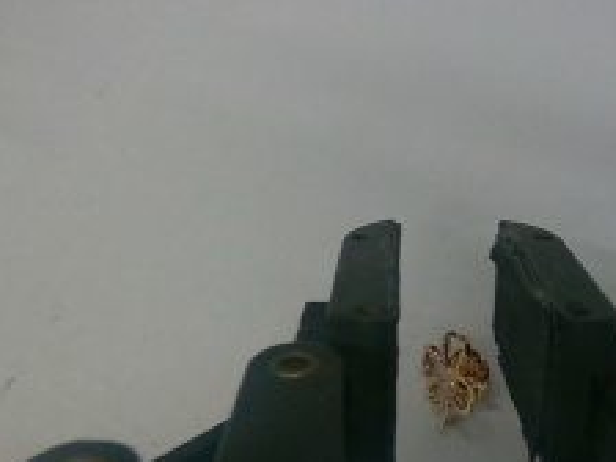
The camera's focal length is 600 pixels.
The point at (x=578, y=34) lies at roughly 148 mm from the camera.
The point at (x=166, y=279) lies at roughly 158 mm from the camera.
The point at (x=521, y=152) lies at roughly 142 mm from the camera.
